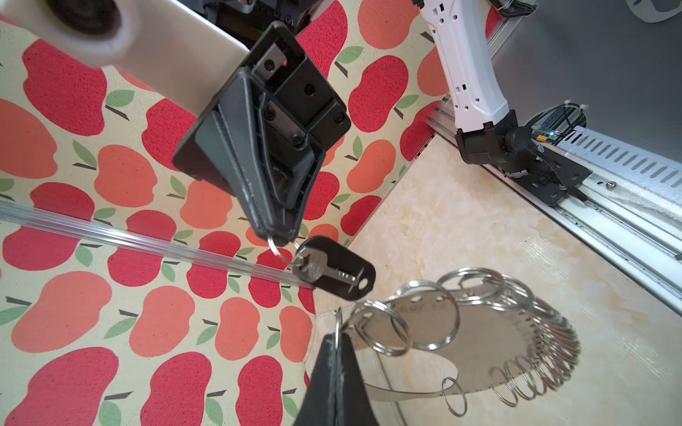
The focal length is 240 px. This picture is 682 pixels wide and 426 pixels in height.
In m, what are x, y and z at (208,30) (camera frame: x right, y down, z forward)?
(-0.066, -0.086, 0.123)

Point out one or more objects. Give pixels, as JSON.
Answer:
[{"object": "keys", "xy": [334, 272]}, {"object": "keyring", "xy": [454, 331]}]

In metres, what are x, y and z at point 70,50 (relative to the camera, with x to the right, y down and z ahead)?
(-0.103, -0.058, 0.093)

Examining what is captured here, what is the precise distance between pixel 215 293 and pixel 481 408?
0.749 metres

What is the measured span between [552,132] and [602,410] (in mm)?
391

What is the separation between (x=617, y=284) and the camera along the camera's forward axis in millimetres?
312

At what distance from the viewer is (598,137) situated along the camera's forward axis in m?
0.374

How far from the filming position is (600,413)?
0.292 m

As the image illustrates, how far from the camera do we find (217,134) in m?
0.127

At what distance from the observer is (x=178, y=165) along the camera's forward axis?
0.147 m

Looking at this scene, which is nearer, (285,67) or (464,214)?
(285,67)

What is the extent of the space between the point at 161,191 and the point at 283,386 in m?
0.636

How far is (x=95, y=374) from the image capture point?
52.3cm

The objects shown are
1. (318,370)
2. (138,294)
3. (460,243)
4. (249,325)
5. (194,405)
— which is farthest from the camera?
(249,325)

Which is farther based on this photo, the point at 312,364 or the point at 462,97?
the point at 312,364

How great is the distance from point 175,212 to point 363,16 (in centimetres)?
71.3

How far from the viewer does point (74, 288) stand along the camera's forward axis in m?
0.602

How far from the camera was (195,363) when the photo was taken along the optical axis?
0.631 m
